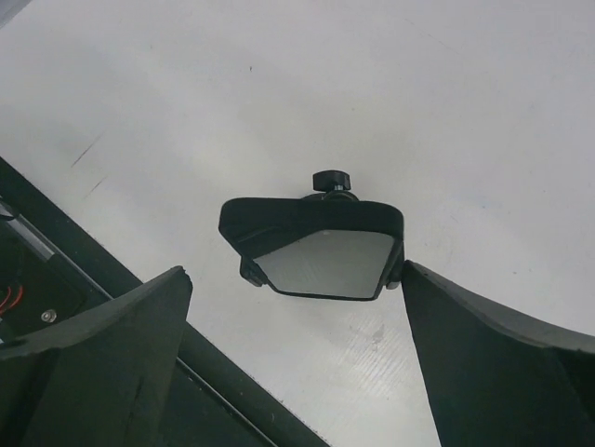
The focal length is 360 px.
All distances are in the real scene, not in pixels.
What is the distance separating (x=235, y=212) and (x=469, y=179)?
34.7cm

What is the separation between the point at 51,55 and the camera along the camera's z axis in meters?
0.45

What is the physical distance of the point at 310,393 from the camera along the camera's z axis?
0.37 metres

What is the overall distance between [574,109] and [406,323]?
1.061ft

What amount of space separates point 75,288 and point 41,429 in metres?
0.37

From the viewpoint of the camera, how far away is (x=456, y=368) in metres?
0.10

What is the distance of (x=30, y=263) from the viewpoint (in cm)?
38.6

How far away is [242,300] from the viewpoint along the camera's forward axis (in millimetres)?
386

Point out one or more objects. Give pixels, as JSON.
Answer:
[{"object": "small round black knob", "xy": [331, 179]}]

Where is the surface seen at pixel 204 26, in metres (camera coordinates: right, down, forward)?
(-0.119, -0.254, 0.453)

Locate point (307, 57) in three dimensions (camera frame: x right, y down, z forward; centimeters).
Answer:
(1.1, -21.0, 44.3)

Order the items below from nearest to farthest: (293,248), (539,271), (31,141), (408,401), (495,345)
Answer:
(495,345) → (293,248) → (408,401) → (539,271) → (31,141)

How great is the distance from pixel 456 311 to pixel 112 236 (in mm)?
394

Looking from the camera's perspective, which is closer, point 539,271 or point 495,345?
point 495,345

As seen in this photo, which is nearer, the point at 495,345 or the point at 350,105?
the point at 495,345

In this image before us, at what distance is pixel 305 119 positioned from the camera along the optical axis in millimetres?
426

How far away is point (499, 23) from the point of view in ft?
1.47

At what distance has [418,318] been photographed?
0.13 meters
